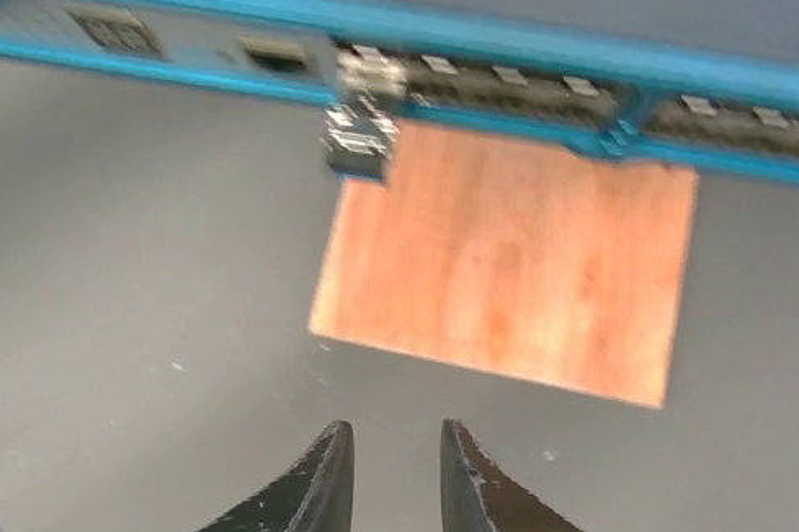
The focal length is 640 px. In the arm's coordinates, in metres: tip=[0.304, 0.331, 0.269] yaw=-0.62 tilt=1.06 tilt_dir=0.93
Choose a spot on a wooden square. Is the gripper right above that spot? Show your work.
Wooden square: at (508, 258)
Going straight down, the gripper lands at: (384, 453)
Gap right in the picture ≈ 0.077 m
Gap up in the picture ≈ 0.121 m
Picture right, in the arm's axes = (cos(yaw), sin(yaw)) = (cos(-0.62), sin(-0.62)) = (0.814, -0.581)
Picture up, in the arm's axes = (-sin(yaw), cos(yaw)) = (0.581, 0.814)
Move = gap right × picture right + gap up × picture up = 0.077 × (0.814, -0.581) + 0.121 × (0.581, 0.814) = (0.133, 0.054) m
Target = tip + move = (0.304, 0.331) + (0.133, 0.054) = (0.437, 0.385) m
Length of the move = √(0.133² + 0.054²) = 0.144 m
Lined up (within 0.02 m)? 0.144 ≥ 0.02, so no
